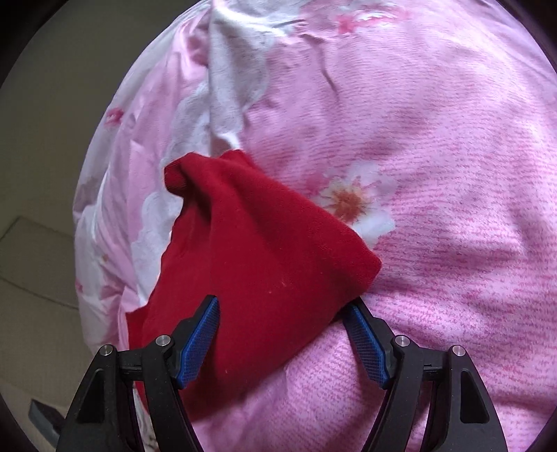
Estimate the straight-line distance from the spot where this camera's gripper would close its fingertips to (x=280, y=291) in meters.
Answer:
0.032

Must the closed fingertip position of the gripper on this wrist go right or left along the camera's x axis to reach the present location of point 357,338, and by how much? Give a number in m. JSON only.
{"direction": "right", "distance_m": 0.033}

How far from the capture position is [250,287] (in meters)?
0.106

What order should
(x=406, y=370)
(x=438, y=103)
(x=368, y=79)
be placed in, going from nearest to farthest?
(x=406, y=370)
(x=438, y=103)
(x=368, y=79)

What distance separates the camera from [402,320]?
7.9 centimetres

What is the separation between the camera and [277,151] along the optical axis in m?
0.155

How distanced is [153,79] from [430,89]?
416 millimetres

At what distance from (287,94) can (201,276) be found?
0.538 ft

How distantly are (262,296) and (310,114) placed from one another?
0.415 ft

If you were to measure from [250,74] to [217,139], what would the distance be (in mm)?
83

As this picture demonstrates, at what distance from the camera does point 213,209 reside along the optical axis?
12.9 cm

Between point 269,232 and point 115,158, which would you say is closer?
point 269,232

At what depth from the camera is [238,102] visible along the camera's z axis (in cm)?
18.6

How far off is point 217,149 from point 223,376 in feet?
0.720

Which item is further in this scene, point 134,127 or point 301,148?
point 134,127

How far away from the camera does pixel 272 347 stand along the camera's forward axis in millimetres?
100

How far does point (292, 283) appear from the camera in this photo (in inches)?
3.84

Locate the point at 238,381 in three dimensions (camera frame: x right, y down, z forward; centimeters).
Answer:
(-2.5, 8.4, 10.4)

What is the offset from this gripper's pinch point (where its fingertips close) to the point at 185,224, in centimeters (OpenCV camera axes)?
(-9.6, -5.1, 6.7)

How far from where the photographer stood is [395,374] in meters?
0.056

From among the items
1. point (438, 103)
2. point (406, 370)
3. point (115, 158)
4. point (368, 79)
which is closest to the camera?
point (406, 370)

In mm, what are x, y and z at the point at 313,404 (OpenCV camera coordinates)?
(16, 83, 84)

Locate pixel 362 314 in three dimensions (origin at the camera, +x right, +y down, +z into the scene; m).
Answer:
(0.036, 0.034, 0.088)

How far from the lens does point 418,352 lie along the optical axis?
0.198 feet

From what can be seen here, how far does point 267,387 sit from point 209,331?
0.057 metres

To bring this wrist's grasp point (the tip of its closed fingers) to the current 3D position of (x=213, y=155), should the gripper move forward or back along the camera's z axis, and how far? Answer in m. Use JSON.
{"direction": "forward", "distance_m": 0.098}
